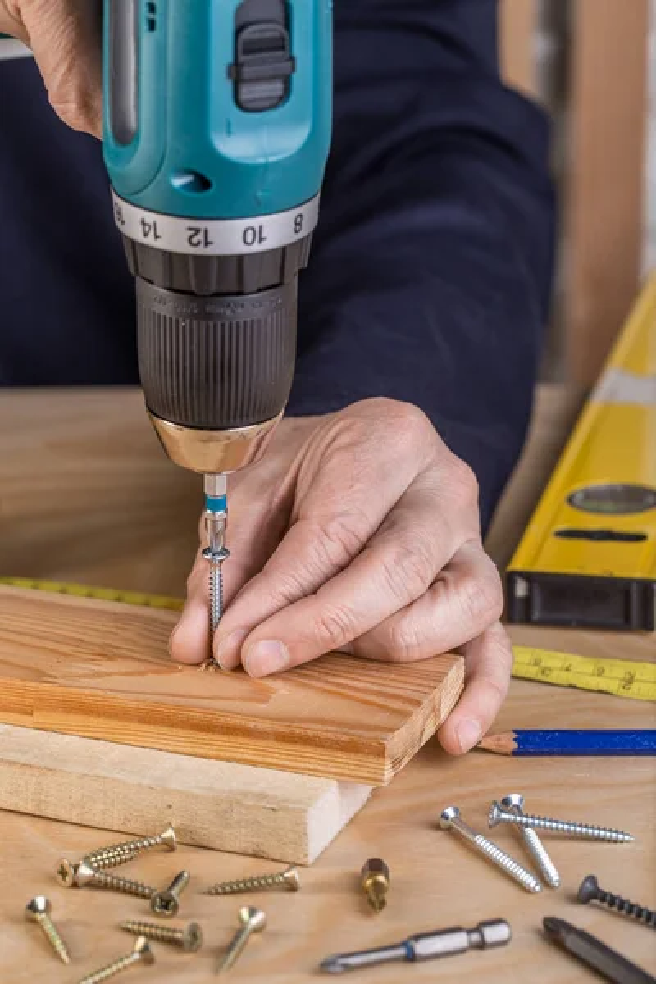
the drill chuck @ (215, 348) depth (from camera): 56.1 cm.
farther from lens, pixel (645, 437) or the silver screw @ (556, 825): Pixel (645, 437).
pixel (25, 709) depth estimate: 63.4 cm.
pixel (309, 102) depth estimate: 54.8 cm.
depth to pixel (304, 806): 58.6 cm.
